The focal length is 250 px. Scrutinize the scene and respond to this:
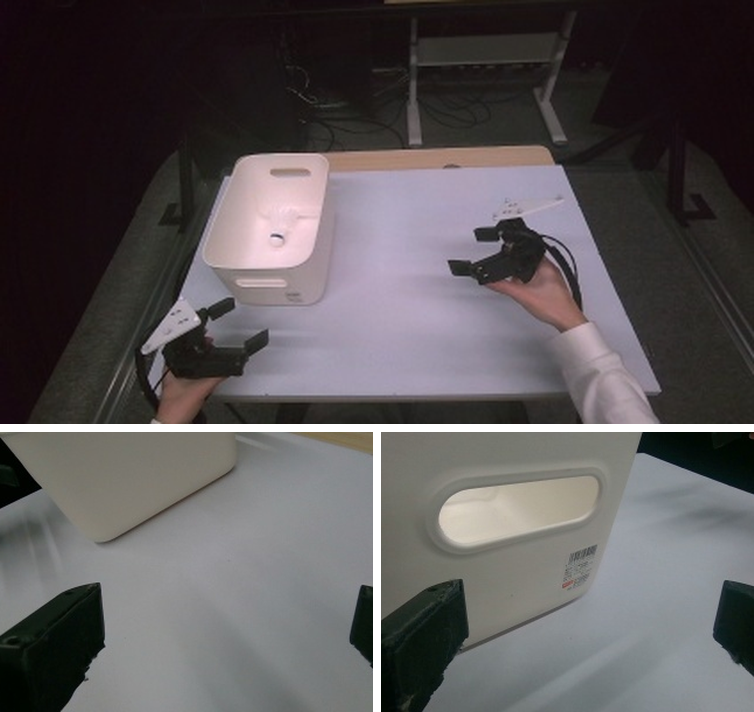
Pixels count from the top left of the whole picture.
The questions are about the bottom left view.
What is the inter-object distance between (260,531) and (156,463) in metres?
0.142

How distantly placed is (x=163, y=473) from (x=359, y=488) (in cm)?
22.5

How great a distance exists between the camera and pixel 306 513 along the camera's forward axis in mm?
270

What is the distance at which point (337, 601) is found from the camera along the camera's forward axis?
197 millimetres

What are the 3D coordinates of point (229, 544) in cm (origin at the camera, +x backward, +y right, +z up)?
(-27.4, 4.7, 3.0)

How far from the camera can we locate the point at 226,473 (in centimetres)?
35.8

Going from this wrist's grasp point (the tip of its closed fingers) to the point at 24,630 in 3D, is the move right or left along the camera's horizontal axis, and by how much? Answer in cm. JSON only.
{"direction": "left", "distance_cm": 5.4}

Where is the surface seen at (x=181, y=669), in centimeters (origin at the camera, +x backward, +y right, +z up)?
(-20.1, -0.4, -7.7)

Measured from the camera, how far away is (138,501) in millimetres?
312

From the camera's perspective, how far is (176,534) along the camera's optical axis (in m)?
0.310

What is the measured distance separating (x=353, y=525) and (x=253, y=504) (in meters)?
0.112

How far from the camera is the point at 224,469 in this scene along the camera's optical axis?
34.9 centimetres

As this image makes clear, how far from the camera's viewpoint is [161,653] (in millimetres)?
216

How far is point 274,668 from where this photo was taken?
0.592 feet

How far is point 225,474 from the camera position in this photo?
14.27 inches

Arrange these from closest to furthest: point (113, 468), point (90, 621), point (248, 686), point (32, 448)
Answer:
point (90, 621), point (248, 686), point (32, 448), point (113, 468)

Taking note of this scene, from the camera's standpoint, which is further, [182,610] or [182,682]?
[182,610]

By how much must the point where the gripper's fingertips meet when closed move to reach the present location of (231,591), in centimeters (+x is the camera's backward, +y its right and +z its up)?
(-12.3, 2.7, -1.1)

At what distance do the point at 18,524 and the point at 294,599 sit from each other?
1.487ft

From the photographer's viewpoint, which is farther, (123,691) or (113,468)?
(113,468)

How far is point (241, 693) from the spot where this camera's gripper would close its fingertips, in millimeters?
105

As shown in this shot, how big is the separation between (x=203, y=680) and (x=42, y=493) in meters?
0.483

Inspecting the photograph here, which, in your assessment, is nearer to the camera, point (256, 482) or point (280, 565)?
point (280, 565)

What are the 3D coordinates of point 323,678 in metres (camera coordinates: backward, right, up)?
(-0.166, 0.093, -0.073)

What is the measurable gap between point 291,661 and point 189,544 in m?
0.165

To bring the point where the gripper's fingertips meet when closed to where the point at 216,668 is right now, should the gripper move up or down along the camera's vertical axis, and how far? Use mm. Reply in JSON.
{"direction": "down", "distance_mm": 68}

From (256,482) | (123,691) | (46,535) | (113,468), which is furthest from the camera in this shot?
(46,535)
